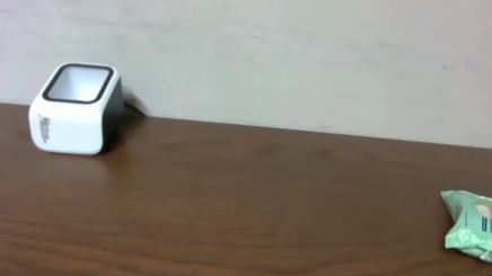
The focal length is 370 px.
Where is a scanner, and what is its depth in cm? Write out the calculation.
Pixel: (76, 108)
Opposite edges: (31, 104), (124, 112)
Size in the image = √((124 - 31)² + (112 - 104)²) = 93 px
Physical size ≈ 11.8 cm
Distance = focal length × physical size / size in the image = 370 × 11.8 / 93 = 46.9 cm
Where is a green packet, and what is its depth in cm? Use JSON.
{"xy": [482, 225], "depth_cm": 37.7}
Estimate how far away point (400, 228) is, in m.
0.411
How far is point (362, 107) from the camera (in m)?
0.596
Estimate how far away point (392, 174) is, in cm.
52.2
